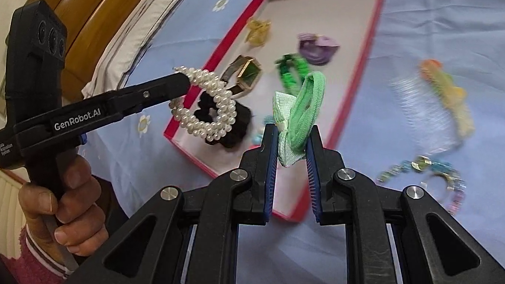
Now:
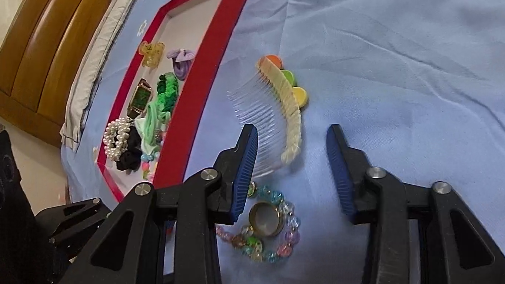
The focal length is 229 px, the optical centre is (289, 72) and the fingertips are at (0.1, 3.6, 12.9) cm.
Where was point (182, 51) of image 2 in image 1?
[320, 37]
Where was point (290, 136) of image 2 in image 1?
[462, 120]
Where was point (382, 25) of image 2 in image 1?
[503, 56]
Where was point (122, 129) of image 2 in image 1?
[224, 103]
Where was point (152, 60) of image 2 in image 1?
[257, 37]
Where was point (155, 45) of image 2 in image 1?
[264, 23]
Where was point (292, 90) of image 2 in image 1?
[454, 89]
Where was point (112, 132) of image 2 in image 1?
[201, 105]
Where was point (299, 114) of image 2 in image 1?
[464, 105]
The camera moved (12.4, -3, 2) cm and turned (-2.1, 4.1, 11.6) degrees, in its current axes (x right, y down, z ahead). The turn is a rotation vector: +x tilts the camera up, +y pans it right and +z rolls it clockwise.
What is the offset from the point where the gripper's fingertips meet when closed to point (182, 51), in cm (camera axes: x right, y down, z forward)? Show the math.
Same point in image 1: (320, 37)
Lens distortion: too large to triangulate
Depth by eye: about 22.9 cm
Right of the camera: about -11.7 cm
Down from the camera: about -2.2 cm
Offset = (right, down, depth) - fingertips = (-11.7, -2.2, 22.9) - (0.1, 3.6, 12.9) = (-11.8, -5.8, 10.0) cm
Between the fingers? no
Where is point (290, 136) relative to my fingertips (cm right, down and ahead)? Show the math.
Same point in image 1: (462, 120)
Lens distortion: too large to triangulate
Depth by eye: about 12.9 cm
Right of the camera = (x - centre x) * depth / focal length = (290 - 289) * 12.9 / 229 = 0.1 cm
Down from the camera = (y - centre y) * depth / focal length = (136 - 72) * 12.9 / 229 = 3.6 cm
Offset = (right, down, depth) - fingertips = (0.1, 3.6, 12.9) - (0.1, 3.6, 12.9) = (0.0, 0.0, 0.0) cm
Between the fingers? yes
